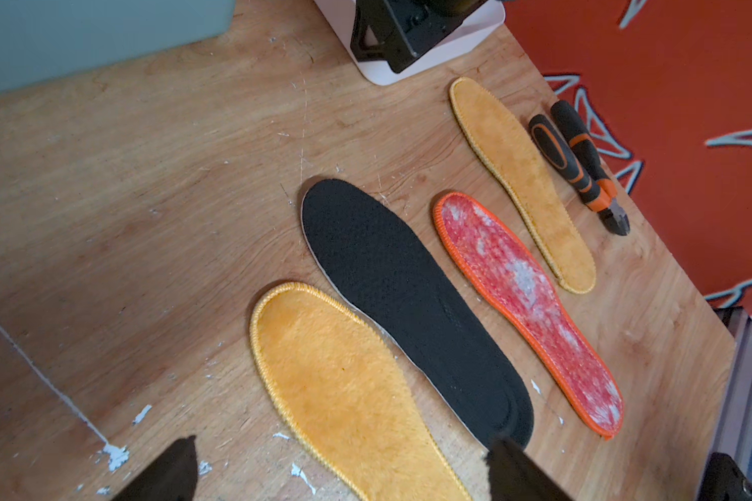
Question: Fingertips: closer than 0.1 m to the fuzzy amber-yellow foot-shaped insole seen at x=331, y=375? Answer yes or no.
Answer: No

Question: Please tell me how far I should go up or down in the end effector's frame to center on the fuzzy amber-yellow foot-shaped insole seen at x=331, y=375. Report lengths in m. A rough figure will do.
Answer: 0.07 m down

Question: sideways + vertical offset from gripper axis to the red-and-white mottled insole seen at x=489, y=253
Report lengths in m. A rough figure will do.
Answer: 0.13 m to the right; 0.04 m down

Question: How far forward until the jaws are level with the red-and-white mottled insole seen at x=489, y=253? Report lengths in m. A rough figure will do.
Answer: 0.20 m

